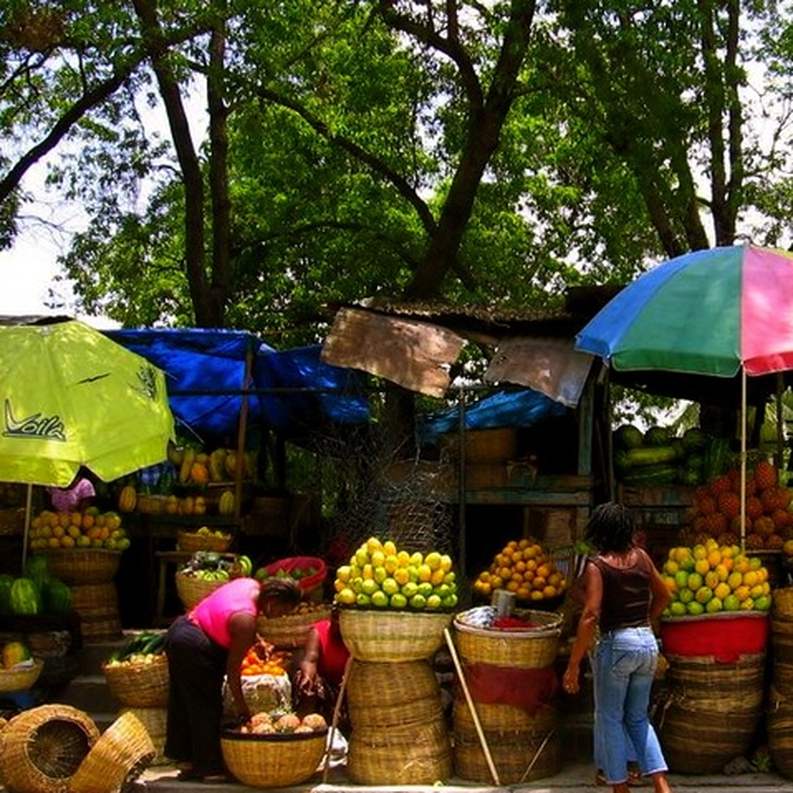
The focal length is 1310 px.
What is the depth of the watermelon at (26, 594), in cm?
978.1
